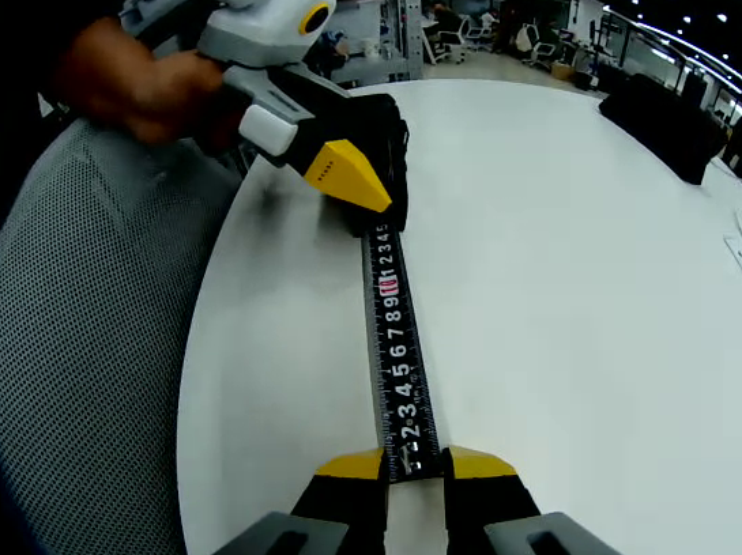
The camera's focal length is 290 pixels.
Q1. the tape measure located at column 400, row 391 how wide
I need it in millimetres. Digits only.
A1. 24

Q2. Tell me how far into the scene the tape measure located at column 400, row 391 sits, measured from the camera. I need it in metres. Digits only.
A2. 0.127

